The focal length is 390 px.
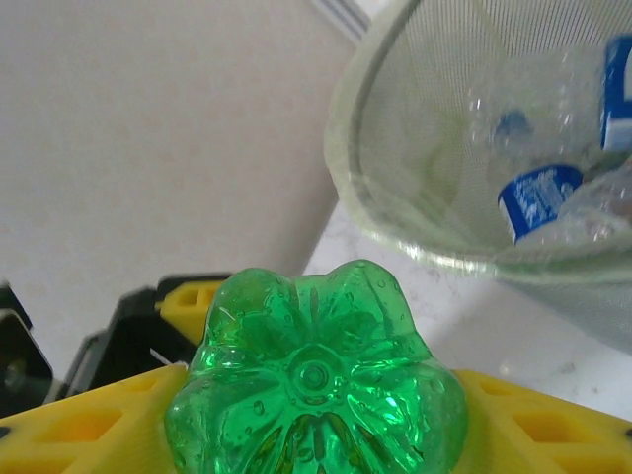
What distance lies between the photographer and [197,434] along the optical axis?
66 mm

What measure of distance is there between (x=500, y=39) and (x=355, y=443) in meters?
0.329

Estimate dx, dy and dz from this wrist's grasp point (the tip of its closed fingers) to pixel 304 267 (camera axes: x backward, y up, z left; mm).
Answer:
(-662, -16, 22)

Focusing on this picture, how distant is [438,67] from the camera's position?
29.7 centimetres

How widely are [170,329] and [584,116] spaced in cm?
25.5

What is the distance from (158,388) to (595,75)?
0.847ft

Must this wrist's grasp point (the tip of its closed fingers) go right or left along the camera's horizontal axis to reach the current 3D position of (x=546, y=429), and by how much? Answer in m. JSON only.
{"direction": "right", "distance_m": 0.042}

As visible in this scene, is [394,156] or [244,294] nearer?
[244,294]

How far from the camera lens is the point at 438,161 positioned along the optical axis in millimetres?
320

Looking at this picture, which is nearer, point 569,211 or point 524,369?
point 569,211

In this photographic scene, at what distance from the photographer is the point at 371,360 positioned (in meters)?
0.074

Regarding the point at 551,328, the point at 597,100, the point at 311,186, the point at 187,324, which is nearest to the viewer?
the point at 187,324

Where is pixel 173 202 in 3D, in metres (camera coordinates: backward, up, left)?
(-0.652, 0.063, 0.239)

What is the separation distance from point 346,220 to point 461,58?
42.5 centimetres

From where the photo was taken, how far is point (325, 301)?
8.1 centimetres

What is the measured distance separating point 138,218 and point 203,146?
162 millimetres

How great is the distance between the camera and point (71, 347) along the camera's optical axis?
0.603 metres

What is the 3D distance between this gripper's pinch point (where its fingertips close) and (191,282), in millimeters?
117

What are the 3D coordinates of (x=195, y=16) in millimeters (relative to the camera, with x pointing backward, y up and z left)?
(-621, 361, 195)

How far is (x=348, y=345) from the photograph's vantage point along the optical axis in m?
0.076

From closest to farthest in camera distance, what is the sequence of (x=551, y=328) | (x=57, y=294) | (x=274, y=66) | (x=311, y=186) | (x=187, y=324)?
(x=187, y=324), (x=551, y=328), (x=57, y=294), (x=274, y=66), (x=311, y=186)

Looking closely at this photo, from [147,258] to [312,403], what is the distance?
638 mm

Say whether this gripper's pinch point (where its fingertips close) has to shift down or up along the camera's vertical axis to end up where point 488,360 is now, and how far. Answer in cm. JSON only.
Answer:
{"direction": "down", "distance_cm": 9.4}

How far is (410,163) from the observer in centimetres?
29.5

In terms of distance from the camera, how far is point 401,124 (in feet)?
0.955

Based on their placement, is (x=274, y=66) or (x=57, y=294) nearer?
(x=57, y=294)

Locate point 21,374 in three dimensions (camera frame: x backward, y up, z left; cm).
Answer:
(-13.3, -4.7, 10.2)
